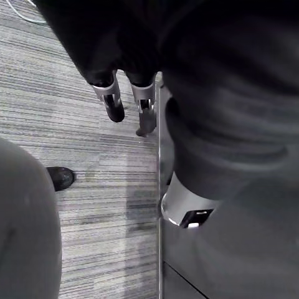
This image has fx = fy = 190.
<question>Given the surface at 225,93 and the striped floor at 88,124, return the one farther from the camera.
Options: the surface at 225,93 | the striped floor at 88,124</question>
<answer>the striped floor at 88,124</answer>
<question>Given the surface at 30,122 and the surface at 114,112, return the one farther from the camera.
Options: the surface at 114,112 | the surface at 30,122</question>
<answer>the surface at 30,122</answer>
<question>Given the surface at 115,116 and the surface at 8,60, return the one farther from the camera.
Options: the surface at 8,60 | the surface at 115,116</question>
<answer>the surface at 8,60</answer>
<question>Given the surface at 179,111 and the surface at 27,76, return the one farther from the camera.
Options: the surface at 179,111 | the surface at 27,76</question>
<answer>the surface at 27,76</answer>
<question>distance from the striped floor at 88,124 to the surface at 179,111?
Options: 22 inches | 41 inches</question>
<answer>22 inches</answer>
